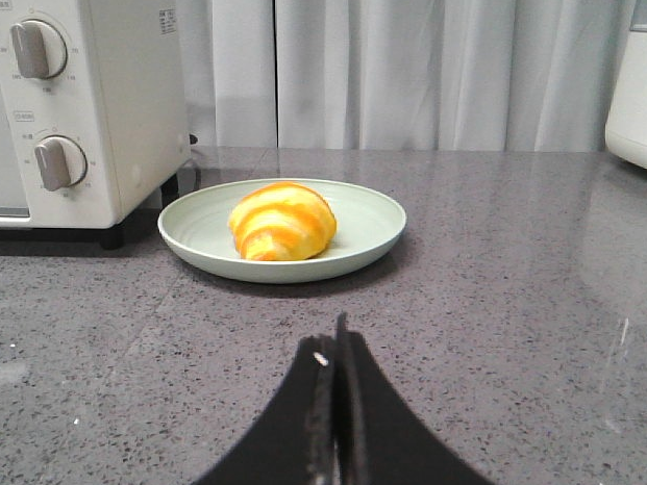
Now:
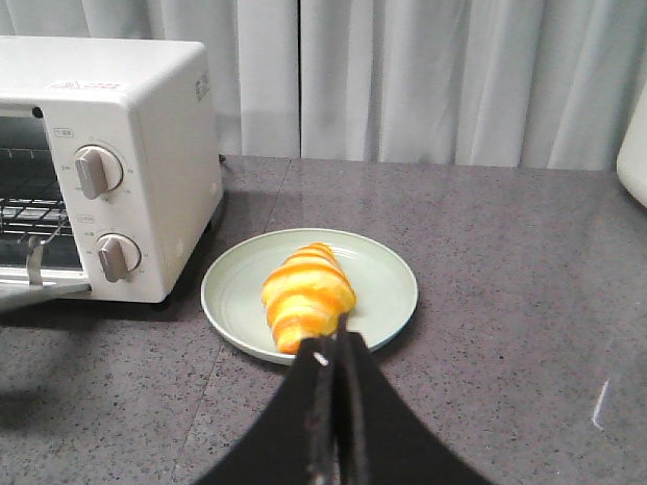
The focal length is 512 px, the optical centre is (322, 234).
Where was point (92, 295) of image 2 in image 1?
[29, 220]
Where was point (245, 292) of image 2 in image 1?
[211, 232]
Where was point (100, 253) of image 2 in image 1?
[37, 151]
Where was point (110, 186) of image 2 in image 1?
[52, 71]
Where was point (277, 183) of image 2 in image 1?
[253, 163]
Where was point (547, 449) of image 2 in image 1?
[571, 348]
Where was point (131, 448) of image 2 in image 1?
[57, 358]
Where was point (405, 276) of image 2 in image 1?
[392, 210]
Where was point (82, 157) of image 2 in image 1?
[19, 23]
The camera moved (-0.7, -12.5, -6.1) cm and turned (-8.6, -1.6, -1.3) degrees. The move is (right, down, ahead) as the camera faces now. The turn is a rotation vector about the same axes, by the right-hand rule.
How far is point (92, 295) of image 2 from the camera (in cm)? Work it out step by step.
In image 1: (29, 220)
Lens distortion: small
With the camera's turn undone = (29, 220) rotated by (8.6, 1.6, 1.3) degrees = (44, 136)
Shift in y = 136 - 295 = -159 px
Pixels from centre = 136 - 234 = -98 px
Depth = (focal length · move down - pixels from centre · move ahead) / shift = (512 · (-12.5) - (-98) · (-6.1)) / (-159) = (-6400 - 597.8) / (-159) = -6997.8 / (-159) = 44.0 cm
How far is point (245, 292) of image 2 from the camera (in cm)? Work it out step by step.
In image 1: (211, 232)
Lens distortion: small
With the camera's turn undone = (211, 232) rotated by (8.6, 1.6, 1.3) degrees = (226, 152)
Shift in y = 152 - 292 = -140 px
Pixels from centre = 152 - 234 = -82 px
Depth = (focal length · move down - pixels from centre · move ahead) / shift = (512 · (-12.5) - (-82) · (-6.1)) / (-140) = (-6400 - 500.2) / (-140) = -6900.2 / (-140) = 49.3 cm
